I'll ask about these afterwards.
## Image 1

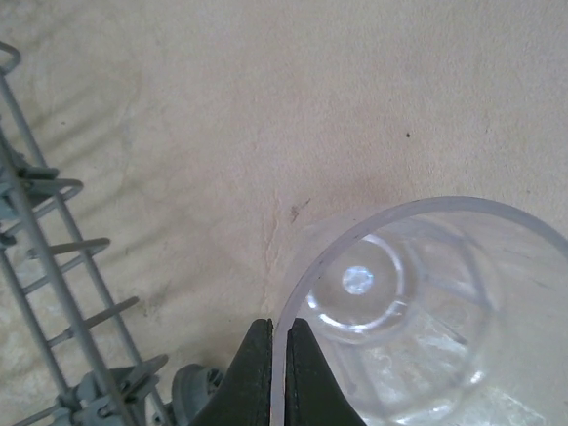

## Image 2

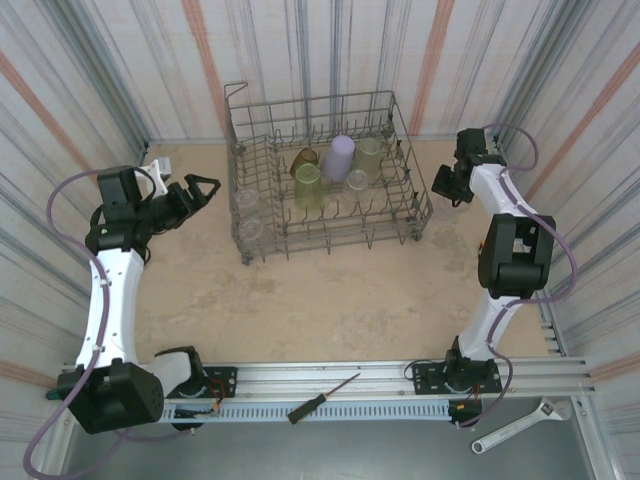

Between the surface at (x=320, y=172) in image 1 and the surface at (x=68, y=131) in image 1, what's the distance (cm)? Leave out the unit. 14.6
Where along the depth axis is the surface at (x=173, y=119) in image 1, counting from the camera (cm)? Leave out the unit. 20.3
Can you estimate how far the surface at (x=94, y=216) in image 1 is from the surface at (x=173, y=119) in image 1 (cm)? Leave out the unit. 7.2
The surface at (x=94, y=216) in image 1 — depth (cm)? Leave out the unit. 21.4
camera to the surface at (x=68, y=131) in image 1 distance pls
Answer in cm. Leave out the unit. 21.5
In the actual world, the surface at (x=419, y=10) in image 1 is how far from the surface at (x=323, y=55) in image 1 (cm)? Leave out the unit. 4.7
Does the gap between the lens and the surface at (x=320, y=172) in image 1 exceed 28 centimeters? nope
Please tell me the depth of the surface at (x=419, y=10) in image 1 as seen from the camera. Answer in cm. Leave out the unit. 17.7
